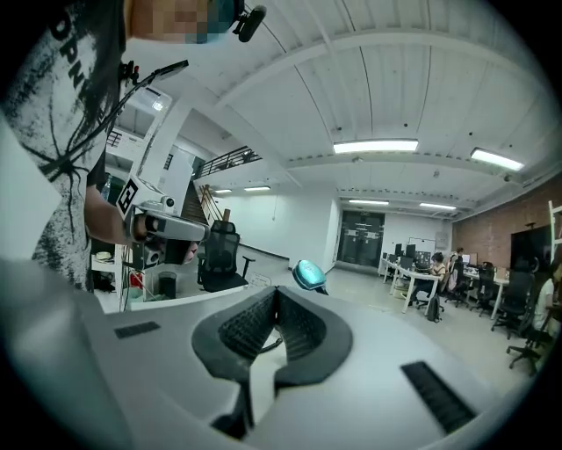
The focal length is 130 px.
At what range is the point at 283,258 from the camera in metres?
4.308

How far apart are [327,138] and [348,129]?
1.368ft

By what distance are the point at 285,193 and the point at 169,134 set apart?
3746mm

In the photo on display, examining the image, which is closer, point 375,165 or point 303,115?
point 303,115

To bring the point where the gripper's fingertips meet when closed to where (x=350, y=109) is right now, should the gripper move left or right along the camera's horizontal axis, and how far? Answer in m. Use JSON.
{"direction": "right", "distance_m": 0.858}

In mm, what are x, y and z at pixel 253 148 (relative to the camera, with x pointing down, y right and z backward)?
(-1418, -525, -2374)

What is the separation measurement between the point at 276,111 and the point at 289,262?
386.7 cm

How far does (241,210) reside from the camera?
550.9cm

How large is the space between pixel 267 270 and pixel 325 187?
293.6 centimetres

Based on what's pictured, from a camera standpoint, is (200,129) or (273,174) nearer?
(273,174)

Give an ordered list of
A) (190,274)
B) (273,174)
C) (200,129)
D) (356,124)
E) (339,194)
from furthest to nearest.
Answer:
(200,129)
(339,194)
(273,174)
(190,274)
(356,124)

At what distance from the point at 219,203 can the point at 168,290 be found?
5.460 metres

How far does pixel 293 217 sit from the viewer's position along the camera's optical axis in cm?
423.7

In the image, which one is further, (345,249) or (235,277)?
(345,249)

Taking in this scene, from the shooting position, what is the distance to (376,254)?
446.4 cm

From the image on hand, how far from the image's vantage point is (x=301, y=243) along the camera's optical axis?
12.989 feet

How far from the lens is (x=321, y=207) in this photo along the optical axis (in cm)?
381.4

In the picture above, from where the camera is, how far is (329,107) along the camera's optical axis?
145.4 cm

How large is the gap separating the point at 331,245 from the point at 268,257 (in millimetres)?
2180

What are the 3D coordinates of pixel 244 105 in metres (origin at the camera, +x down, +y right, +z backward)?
(-1.838, -0.566, -1.668)

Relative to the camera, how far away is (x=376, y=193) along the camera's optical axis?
3.663 metres

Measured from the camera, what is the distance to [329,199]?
12.249 ft

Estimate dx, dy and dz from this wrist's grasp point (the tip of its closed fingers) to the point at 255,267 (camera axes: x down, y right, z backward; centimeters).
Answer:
(117.5, -65.6, -324.3)

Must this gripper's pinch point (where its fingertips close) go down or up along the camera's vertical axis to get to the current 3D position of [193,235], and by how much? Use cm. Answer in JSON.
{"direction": "up", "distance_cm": 3.1}

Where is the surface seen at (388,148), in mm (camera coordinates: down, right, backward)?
(-1005, 1488, -1369)

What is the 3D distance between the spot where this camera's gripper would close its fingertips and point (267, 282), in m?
0.564

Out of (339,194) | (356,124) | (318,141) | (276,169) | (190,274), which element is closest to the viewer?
(356,124)
